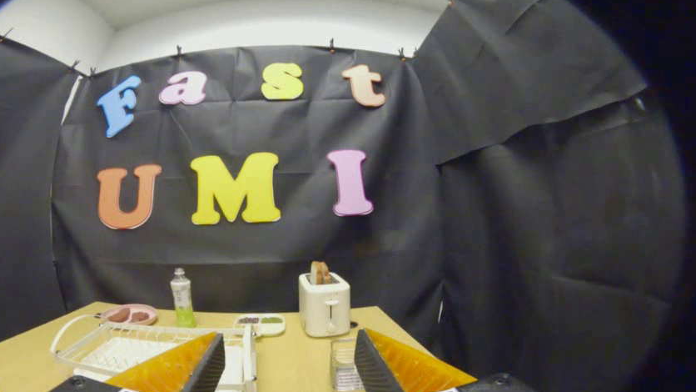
Kindly provide the distance between the basket at (x=344, y=369) and point (x=389, y=149).
A: 38.4 inches B: 62.5 inches C: 101.6 inches
=> A: 38.4 inches
Quick one: depth of the basket at (x=344, y=369)?
A: 14.7 inches B: 29.7 inches
=> A: 14.7 inches
From point (x=499, y=129), how far is point (x=308, y=129)?
A: 29.4 inches B: 20.9 inches C: 10.6 inches D: 14.9 inches
=> A: 29.4 inches
When you look at this picture and think about how far things are from the camera, which would you say is nearer, point (x=474, y=165) or point (x=389, y=149)?
A: point (x=389, y=149) B: point (x=474, y=165)
=> B: point (x=474, y=165)
